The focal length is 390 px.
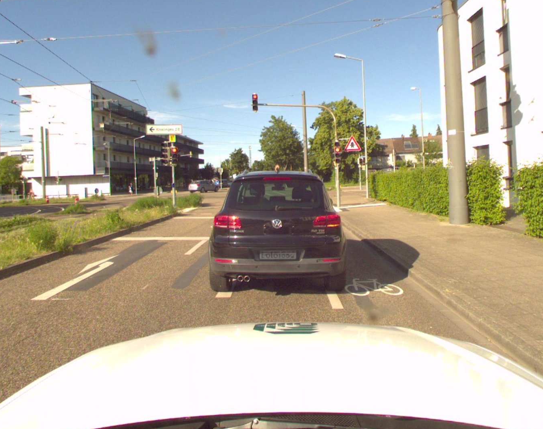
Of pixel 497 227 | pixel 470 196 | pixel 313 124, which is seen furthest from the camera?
pixel 313 124

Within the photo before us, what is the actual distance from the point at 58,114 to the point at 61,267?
58.6 metres

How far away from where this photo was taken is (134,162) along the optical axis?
7093 centimetres

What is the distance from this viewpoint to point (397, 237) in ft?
29.6

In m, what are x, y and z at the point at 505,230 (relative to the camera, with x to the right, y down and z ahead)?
(5.43, 0.35, 9.02)

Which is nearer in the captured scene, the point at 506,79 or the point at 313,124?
the point at 506,79

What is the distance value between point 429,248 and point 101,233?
8.21m

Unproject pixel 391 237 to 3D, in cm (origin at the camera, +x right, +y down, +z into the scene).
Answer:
(281, 50, 916)

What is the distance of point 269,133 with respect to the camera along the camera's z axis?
223 ft

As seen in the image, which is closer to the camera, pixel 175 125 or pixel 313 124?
pixel 175 125

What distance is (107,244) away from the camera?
944cm

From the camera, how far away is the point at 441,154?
2361 inches

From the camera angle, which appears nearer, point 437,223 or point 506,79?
point 437,223

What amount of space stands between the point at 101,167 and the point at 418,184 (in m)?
52.3

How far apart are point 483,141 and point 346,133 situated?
32.6m

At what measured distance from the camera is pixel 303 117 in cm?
5075

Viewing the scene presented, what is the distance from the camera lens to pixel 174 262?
7357 mm

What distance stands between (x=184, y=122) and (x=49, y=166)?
47.2 metres

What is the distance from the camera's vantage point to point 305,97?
5050 centimetres

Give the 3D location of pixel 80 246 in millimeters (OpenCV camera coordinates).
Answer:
(-4265, 675, 8974)

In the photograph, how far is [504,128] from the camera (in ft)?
47.9

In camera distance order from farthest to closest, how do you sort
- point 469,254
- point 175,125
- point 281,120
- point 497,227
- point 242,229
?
1. point 281,120
2. point 175,125
3. point 497,227
4. point 469,254
5. point 242,229

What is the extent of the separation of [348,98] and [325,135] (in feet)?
20.6
